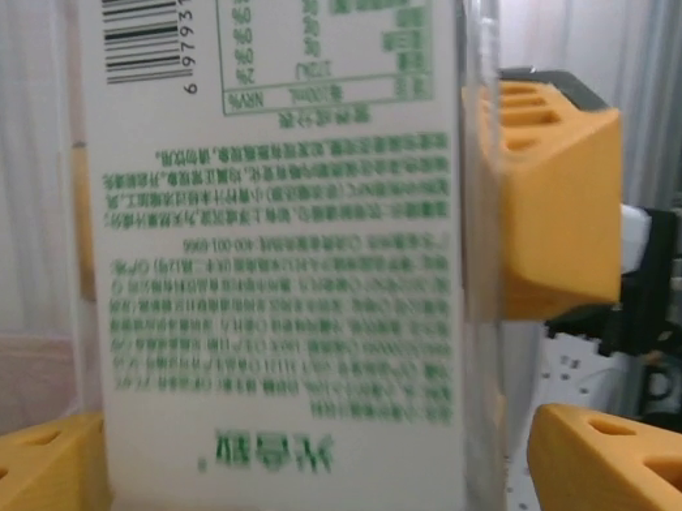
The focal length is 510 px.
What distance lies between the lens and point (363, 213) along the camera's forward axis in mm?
67

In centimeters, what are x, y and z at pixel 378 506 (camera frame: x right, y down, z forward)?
(0.5, 3.5, 7.2)

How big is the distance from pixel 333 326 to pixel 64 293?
2.585 feet

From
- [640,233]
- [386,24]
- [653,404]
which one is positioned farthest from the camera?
[653,404]

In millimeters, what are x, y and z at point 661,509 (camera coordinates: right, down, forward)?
(37, 30, 61)

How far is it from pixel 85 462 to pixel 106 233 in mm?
38

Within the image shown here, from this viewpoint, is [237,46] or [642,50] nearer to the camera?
[237,46]

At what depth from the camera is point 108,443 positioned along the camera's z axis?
0.258ft

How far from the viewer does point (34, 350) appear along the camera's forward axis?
20.06 inches

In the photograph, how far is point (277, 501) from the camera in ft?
0.245

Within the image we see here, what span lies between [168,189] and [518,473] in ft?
1.612

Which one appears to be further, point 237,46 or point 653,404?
point 653,404

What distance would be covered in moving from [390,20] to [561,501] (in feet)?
0.260

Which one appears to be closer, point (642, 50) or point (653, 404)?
point (642, 50)

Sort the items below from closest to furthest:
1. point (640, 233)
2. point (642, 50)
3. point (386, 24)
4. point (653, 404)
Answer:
point (386, 24) → point (640, 233) → point (642, 50) → point (653, 404)

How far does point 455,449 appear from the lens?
6.9 centimetres

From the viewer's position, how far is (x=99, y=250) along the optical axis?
0.076 metres

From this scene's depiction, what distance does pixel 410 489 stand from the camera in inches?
2.80

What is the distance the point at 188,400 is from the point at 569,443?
6.0 centimetres

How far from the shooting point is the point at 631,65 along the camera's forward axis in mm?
669

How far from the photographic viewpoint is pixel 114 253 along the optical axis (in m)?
0.076

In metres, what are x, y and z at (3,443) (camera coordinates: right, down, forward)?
(-0.052, 0.029, 0.076)
